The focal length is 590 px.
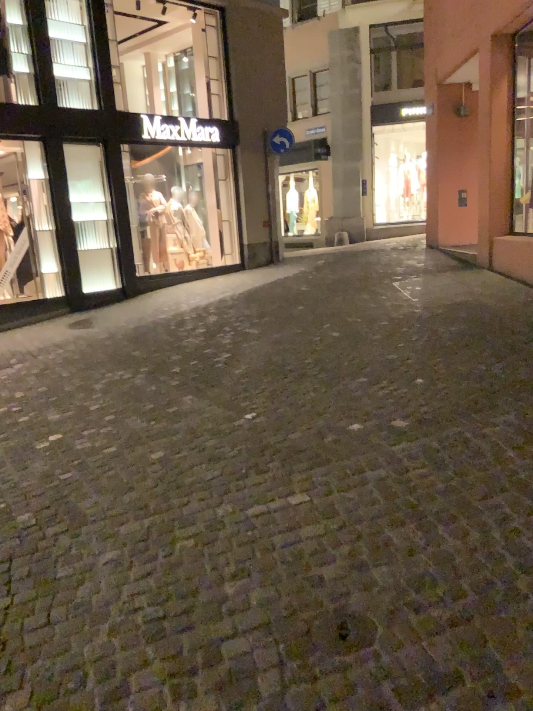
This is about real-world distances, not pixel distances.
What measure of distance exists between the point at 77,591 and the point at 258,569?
73 cm

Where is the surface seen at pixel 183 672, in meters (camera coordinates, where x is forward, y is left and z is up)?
(1.84, 0.26, -1.01)

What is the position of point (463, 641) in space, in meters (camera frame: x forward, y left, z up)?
(1.78, -0.60, -0.88)

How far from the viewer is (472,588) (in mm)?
2010

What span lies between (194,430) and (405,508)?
1764mm

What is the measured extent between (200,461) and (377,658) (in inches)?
73.3

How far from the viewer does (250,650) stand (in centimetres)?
189

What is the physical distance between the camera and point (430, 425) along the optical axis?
3.42m

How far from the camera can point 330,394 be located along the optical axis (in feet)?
13.7

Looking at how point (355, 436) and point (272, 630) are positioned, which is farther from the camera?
point (355, 436)

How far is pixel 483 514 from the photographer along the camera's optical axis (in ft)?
8.05

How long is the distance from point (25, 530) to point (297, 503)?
1377mm

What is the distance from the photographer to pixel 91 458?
3773 mm

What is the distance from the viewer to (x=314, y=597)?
2.10m

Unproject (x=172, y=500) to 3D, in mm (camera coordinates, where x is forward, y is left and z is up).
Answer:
(3039, 479, -781)

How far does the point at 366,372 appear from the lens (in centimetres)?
448

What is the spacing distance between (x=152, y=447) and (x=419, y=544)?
199 centimetres

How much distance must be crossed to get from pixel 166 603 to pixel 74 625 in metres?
0.34

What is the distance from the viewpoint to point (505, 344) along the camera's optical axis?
4594mm
